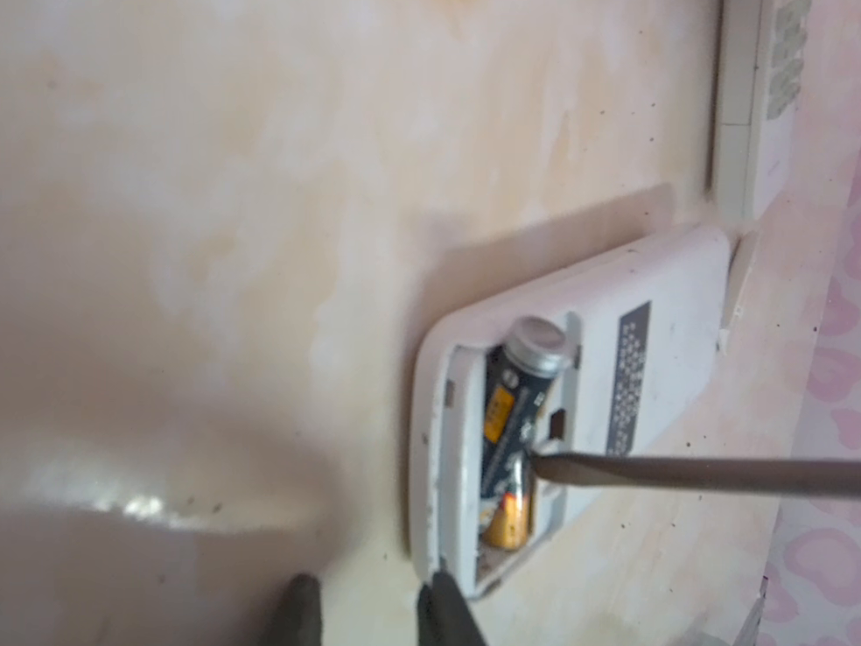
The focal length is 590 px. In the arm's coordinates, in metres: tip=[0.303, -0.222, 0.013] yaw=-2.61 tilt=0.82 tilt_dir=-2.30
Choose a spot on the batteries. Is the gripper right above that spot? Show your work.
Batteries: at (514, 406)
Going straight down, the gripper lands at: (323, 581)
Error right in the image: about 0.031 m
Error up in the image: about 0.025 m
Image right, in the arm's axes = (cos(yaw), sin(yaw)) = (cos(-2.61), sin(-2.61)) = (-0.862, -0.507)
Image up, in the arm's axes = (-sin(yaw), cos(yaw)) = (0.507, -0.862)
Move = error right * image right + error up * image up = 0.031 * (-0.862, -0.507) + 0.025 * (0.507, -0.862) = (-0.014, -0.037) m
New position = tip + move = (0.303, -0.222) + (-0.014, -0.037) = (0.289, -0.259) m
Distance to move = sqrt((-0.014)^2 + (-0.037)^2) = 0.040 m
Lined up (within 0.02 m)? 0.040 >= 0.02, so no
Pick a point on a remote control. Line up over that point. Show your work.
Remote control: at (640, 339)
Going straight down, the gripper lands at: (323, 581)
Error right in the image: about 0.087 m
Error up in the image: about 0.023 m
Image right, in the arm's axes = (cos(yaw), sin(yaw)) = (cos(-2.61), sin(-2.61)) = (-0.862, -0.507)
Image up, in the arm's axes = (-sin(yaw), cos(yaw)) = (0.507, -0.862)
Move = error right * image right + error up * image up = 0.087 * (-0.862, -0.507) + 0.023 * (0.507, -0.862) = (-0.063, -0.064) m
New position = tip + move = (0.303, -0.222) + (-0.063, -0.064) = (0.240, -0.286) m
Distance to move = sqrt((-0.063)^2 + (-0.064)^2) = 0.090 m
Lined up already (within 0.02 m)? 0.090 >= 0.02, so no
